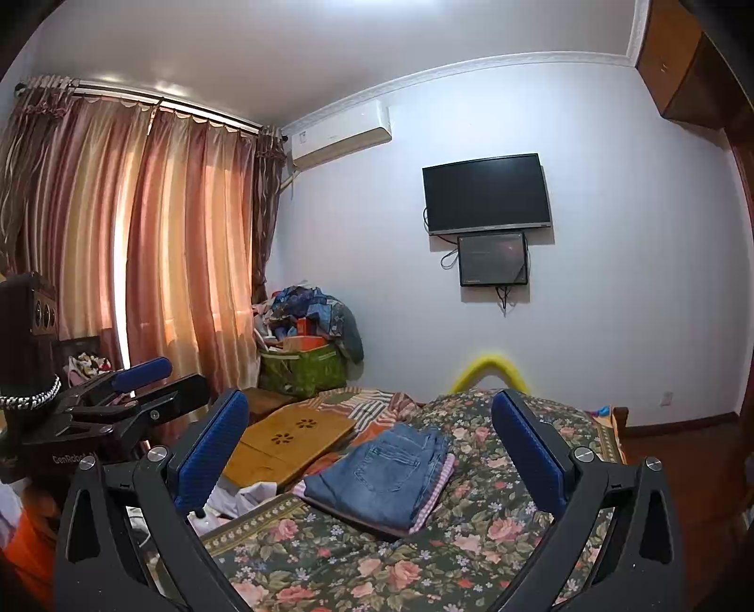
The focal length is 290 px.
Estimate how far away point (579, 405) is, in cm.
134.5
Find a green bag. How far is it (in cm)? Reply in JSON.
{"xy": [302, 374], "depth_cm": 174.2}
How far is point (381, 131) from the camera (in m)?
1.718
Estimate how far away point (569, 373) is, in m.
1.376
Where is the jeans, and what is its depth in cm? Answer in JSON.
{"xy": [383, 481], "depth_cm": 49.6}
